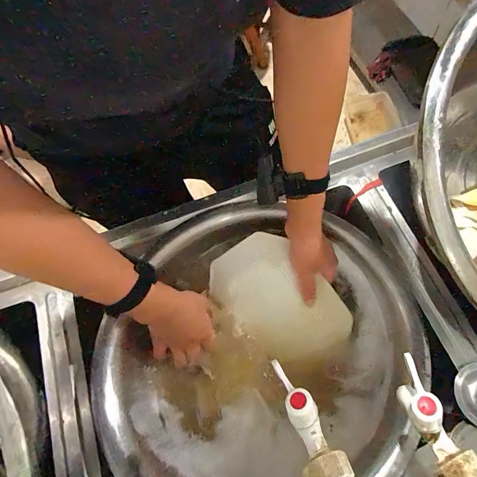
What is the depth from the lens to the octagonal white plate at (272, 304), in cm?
53.5
